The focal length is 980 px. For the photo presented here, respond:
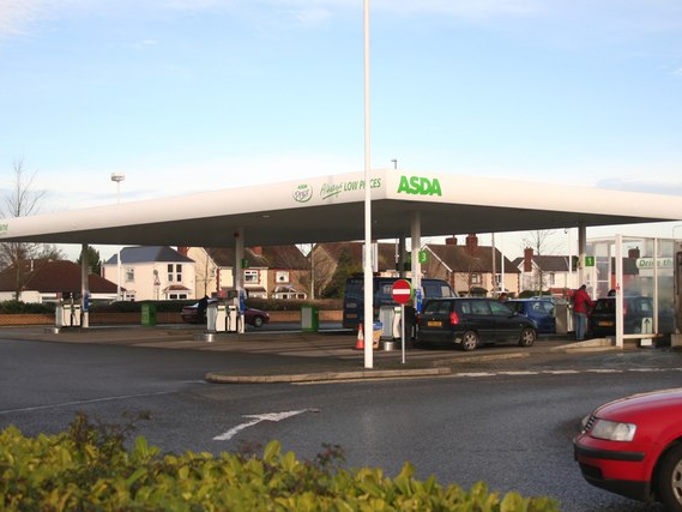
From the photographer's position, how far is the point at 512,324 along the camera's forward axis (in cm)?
2846

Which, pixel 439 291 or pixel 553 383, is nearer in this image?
pixel 553 383

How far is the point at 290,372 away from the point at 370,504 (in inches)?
595

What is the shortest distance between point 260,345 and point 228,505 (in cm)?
2643

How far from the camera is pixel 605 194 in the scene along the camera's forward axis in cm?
2860

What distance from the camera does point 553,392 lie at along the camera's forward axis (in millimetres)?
16500

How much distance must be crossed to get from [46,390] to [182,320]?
33857mm

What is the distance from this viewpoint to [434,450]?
34.6ft

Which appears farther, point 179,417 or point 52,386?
point 52,386

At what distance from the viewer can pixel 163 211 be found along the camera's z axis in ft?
101

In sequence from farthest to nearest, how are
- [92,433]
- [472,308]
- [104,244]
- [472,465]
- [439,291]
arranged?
1. [104,244]
2. [439,291]
3. [472,308]
4. [472,465]
5. [92,433]

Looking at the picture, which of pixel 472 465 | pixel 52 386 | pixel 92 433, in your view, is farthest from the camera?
pixel 52 386

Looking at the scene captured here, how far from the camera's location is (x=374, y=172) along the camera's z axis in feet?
77.7

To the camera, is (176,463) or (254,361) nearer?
(176,463)

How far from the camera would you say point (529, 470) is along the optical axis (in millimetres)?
9430

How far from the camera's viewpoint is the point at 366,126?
2080 cm

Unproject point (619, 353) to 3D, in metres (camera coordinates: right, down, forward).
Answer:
(7.39, 2.58, 26.17)

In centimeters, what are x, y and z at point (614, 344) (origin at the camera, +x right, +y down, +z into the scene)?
(795, 258, 2866)

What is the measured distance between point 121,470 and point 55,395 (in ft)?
39.1

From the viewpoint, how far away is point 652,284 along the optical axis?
2804cm

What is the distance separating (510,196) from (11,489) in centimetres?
2263

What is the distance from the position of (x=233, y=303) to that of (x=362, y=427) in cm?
2280

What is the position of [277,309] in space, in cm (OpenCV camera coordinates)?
(-384, 326, 5939)
